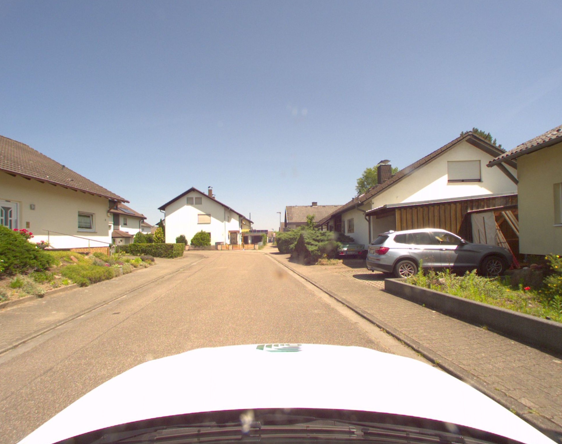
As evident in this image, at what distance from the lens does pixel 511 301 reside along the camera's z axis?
18.0ft

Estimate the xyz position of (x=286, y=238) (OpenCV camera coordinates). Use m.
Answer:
(0.46, 1.63, 26.61)

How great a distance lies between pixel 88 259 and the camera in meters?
12.4

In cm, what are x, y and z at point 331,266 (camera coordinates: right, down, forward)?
(257, 230, 1431)

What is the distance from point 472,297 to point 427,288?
2.77ft

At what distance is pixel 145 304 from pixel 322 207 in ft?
144

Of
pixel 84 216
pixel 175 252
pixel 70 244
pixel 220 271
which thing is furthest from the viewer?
pixel 175 252

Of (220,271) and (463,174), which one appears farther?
(463,174)

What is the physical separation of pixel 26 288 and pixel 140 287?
3018mm

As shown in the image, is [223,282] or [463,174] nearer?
[223,282]

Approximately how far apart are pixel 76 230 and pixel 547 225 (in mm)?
20164

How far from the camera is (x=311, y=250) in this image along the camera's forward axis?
15.5m

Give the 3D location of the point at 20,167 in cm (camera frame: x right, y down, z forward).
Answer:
(-1140, -231, 1216)

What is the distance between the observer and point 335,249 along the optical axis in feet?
52.4

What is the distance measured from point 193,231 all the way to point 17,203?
31162mm

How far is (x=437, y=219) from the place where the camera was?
41.4 feet

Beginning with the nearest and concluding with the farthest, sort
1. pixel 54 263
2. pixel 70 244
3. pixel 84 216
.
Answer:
pixel 54 263
pixel 70 244
pixel 84 216

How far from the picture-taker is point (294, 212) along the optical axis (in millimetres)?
47514

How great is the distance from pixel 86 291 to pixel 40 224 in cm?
679

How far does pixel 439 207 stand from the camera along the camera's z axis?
1264 centimetres

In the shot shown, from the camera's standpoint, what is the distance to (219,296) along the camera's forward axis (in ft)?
24.4

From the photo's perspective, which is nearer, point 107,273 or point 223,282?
point 223,282

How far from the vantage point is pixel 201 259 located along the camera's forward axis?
23363 mm
